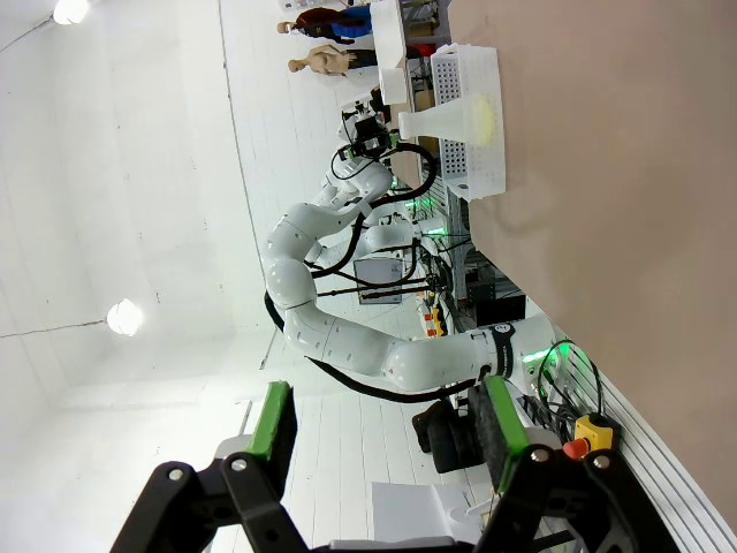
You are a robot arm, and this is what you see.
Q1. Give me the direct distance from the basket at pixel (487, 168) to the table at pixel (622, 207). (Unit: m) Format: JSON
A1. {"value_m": 0.363}

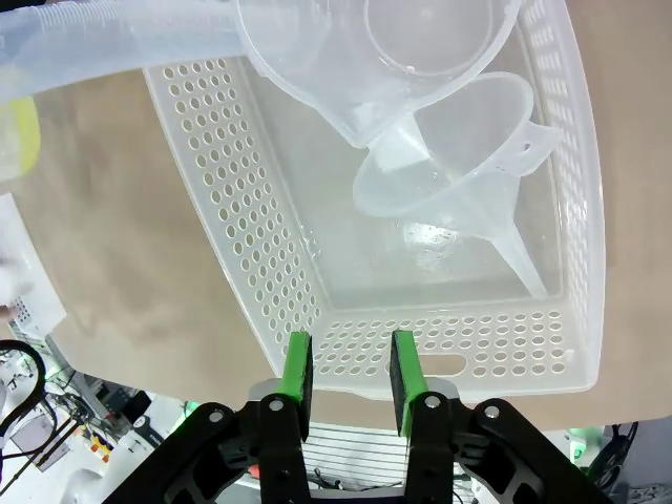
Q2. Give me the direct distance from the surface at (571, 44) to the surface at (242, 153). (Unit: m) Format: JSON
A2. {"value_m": 0.208}

